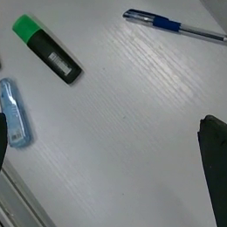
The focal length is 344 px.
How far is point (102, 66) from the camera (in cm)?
38.7
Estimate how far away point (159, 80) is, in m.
0.363
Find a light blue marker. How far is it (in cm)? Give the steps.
Pixel: (13, 112)
Endpoints: (7, 78), (22, 147)
Size in pixels = sqrt((22 - 7)**2 + (147 - 78)**2) = 71 px
Actual size ~ 8.6 cm
Distance from the camera = focal length * actual size / size in pixels = 344 * 8.6 / 71 = 41.7 cm
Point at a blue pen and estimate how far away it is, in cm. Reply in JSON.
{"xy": [190, 30], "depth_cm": 35.9}
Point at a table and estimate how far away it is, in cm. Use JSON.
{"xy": [103, 124], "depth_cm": 37.4}
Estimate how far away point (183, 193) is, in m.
0.335
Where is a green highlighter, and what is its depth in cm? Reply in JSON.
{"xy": [47, 50], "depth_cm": 39.7}
